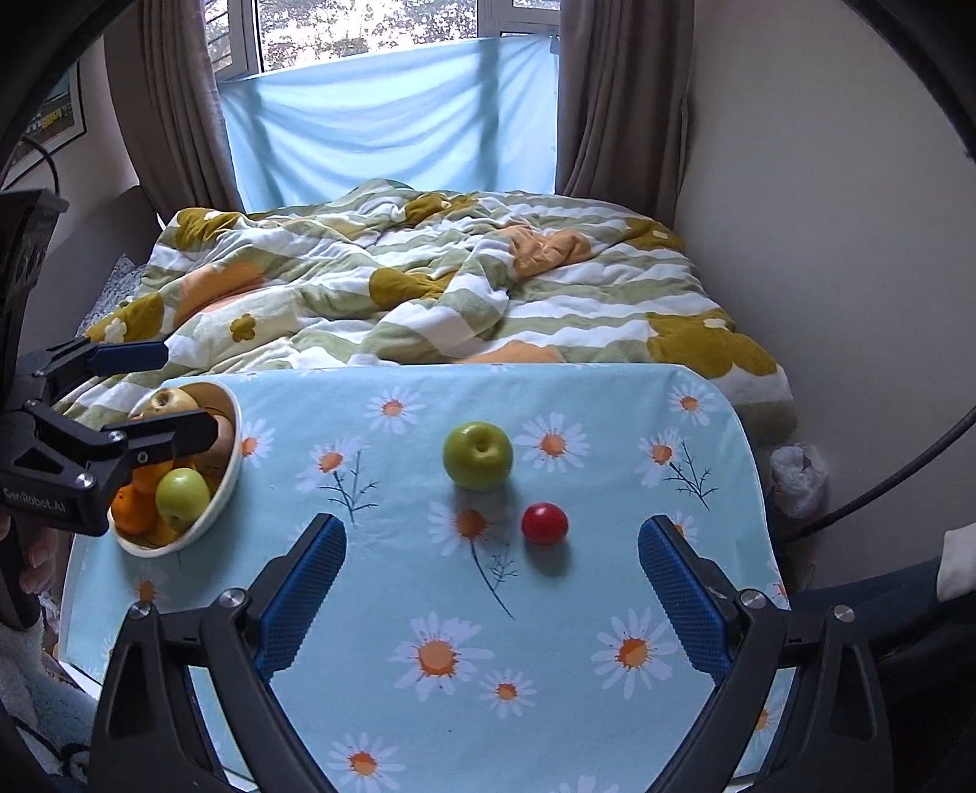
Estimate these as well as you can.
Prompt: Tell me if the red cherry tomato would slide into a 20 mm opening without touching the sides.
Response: no

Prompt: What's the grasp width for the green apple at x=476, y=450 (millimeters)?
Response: around 49 mm

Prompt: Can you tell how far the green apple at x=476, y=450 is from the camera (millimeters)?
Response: around 260 mm

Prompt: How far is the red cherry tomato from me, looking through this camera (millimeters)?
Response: around 249 mm

